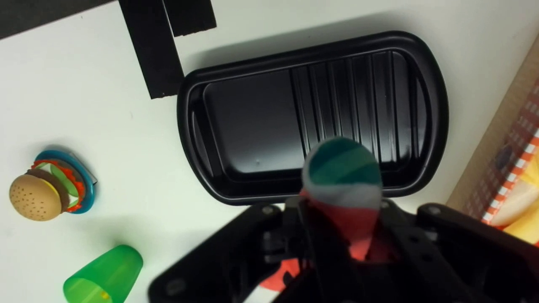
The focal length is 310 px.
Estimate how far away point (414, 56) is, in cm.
25.0
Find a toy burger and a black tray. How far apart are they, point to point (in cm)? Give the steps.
Toy burger: pixel (51, 185), depth: about 38.5 cm
Black tray: pixel (257, 122), depth: about 33.5 cm
Difference across the image: about 26.9 cm
Depth difference = 38.5 - 33.5 = 5.0 cm
Distance = sqrt(difference across the image^2 + depth difference^2) = sqrt(26.9^2 + 5.0^2) = 27.4 cm
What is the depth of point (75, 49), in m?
0.353
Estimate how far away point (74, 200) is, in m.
0.412
